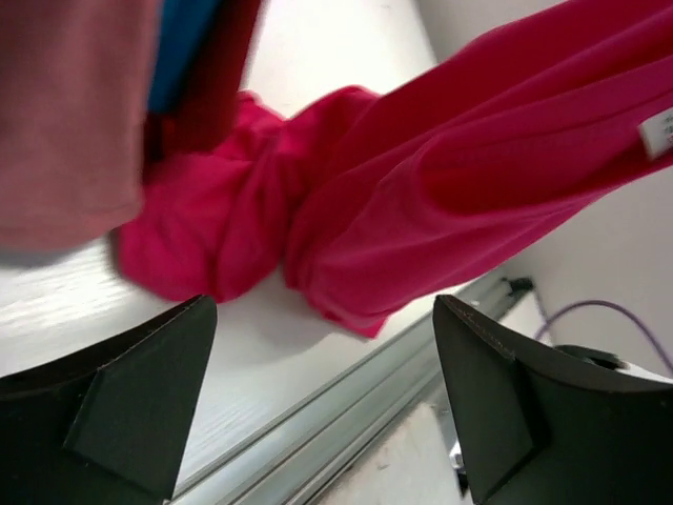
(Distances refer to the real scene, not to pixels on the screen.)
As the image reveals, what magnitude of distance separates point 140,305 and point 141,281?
0.017 m

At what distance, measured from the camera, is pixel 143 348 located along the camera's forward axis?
0.097m

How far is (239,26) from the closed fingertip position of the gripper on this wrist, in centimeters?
13.9

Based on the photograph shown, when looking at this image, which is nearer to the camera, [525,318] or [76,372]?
[76,372]

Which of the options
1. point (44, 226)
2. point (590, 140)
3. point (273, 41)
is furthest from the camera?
point (273, 41)

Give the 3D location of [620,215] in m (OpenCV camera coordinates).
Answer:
(0.445, -0.068, 0.642)

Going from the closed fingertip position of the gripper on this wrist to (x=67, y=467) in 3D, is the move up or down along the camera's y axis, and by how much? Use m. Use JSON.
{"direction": "down", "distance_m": 0.020}

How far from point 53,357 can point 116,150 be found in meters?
0.143

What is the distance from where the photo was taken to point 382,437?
410 millimetres

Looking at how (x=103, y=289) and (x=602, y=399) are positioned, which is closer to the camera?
(x=602, y=399)

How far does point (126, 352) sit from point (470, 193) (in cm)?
16.6

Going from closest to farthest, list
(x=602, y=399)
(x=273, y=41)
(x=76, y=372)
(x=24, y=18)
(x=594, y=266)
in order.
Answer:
(x=602, y=399) → (x=76, y=372) → (x=24, y=18) → (x=273, y=41) → (x=594, y=266)

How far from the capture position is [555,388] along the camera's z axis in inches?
2.61

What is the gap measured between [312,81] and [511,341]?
16.96 inches

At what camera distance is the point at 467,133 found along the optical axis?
0.623ft

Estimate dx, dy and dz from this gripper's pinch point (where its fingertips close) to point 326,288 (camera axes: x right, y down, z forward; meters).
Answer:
(-0.004, 0.006, 0.156)

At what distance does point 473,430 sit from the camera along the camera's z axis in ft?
0.353

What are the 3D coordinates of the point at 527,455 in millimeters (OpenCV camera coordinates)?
(35, 37, 77)

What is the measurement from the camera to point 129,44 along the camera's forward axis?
0.129m

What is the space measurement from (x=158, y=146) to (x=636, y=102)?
10.58 inches

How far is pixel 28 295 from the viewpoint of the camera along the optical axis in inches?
9.32

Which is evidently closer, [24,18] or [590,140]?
[24,18]

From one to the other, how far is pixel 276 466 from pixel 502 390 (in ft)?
0.936

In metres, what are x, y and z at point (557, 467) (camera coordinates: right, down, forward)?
(0.037, 0.035, 0.068)

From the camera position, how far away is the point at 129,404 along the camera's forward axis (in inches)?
3.57

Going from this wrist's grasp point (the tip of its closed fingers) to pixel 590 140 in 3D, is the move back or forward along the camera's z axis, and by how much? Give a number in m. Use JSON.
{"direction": "forward", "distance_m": 0.028}

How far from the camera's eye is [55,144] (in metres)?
0.152
